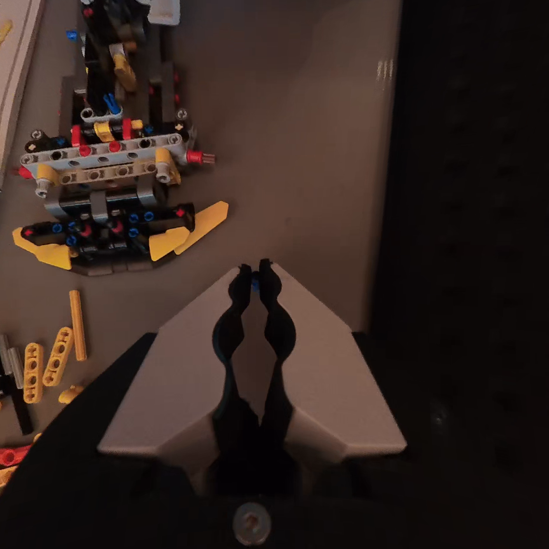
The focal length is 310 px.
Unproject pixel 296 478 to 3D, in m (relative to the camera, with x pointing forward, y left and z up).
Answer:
(0.139, -0.010, -0.097)

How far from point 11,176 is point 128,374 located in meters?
0.197

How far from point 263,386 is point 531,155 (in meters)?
0.173

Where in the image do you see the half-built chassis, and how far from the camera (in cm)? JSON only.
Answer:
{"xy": [110, 171], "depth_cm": 17.4}

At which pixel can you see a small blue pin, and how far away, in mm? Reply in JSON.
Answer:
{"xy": [254, 285], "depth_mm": 131}

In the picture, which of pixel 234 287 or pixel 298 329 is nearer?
pixel 298 329

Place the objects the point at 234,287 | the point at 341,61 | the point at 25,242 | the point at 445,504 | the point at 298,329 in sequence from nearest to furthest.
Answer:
the point at 445,504, the point at 298,329, the point at 234,287, the point at 25,242, the point at 341,61

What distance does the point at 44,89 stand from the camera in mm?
218

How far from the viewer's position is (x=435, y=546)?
45 millimetres

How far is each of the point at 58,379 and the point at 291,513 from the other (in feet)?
0.519

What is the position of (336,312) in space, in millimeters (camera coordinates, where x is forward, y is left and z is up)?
(165, -32, -21)

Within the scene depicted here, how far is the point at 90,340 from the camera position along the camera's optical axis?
0.163 meters

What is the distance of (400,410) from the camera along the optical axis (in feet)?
0.234

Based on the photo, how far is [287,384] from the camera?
0.076m

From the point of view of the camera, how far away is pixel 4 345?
0.158 m

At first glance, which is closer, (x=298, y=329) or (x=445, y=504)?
(x=445, y=504)

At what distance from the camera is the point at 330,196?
18.7 centimetres

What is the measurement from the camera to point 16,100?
0.696 ft

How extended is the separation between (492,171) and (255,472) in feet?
0.608
